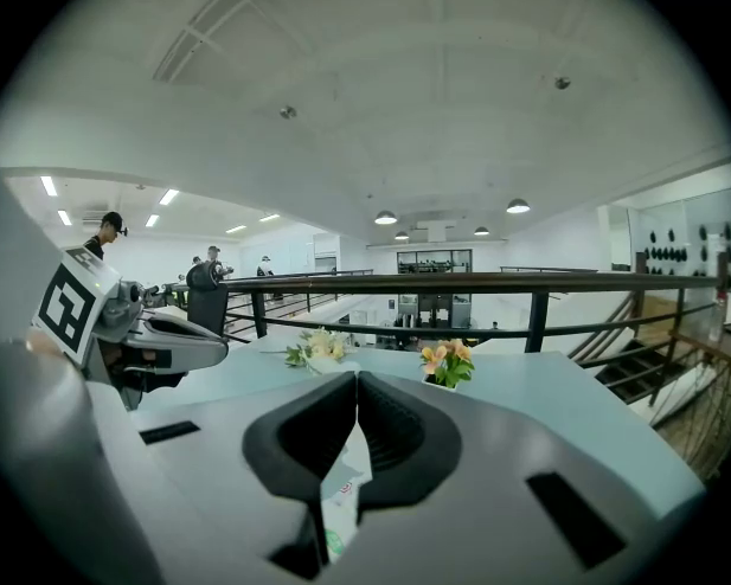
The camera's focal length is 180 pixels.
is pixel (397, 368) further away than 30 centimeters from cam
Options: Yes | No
Yes
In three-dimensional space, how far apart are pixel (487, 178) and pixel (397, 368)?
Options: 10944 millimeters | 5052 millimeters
5052 millimeters
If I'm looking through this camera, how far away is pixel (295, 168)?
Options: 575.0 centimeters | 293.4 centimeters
293.4 centimeters
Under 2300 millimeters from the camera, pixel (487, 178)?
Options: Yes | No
No
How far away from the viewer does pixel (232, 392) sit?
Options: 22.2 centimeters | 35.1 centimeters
35.1 centimeters
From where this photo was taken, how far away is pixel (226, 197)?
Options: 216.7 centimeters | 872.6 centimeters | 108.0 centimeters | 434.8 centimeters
216.7 centimeters
